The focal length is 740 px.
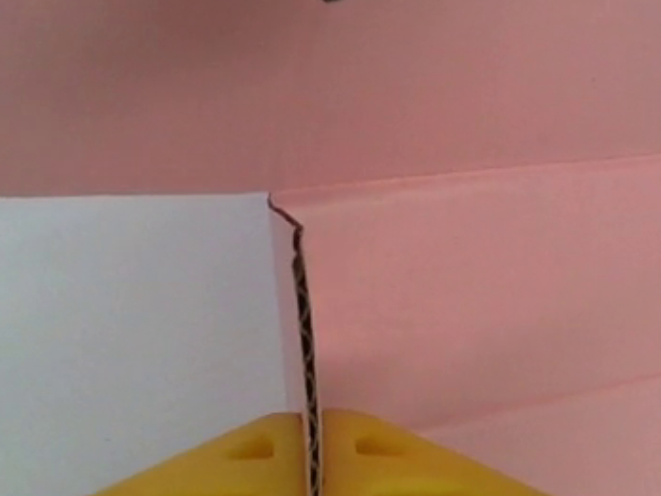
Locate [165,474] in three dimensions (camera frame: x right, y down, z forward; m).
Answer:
(-0.017, 0.022, 0.076)

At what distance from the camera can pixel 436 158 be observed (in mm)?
132

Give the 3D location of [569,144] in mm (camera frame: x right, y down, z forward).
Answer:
(44, -19, 135)

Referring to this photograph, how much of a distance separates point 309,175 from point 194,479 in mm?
67

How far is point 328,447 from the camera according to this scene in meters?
0.082

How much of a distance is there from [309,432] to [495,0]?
73mm

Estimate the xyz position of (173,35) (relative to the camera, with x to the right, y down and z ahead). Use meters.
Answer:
(-0.024, -0.032, 0.109)

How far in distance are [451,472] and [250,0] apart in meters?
0.070

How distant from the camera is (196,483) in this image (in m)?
0.074

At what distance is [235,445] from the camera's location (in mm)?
83

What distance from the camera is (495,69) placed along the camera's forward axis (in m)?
0.123

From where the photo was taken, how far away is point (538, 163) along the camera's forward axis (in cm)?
13.7

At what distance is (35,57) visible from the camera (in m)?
0.108

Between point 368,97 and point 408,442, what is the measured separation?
0.196ft

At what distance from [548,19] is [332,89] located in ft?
0.123

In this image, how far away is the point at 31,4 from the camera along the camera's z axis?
10.2 cm

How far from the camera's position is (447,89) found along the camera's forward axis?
0.406 ft
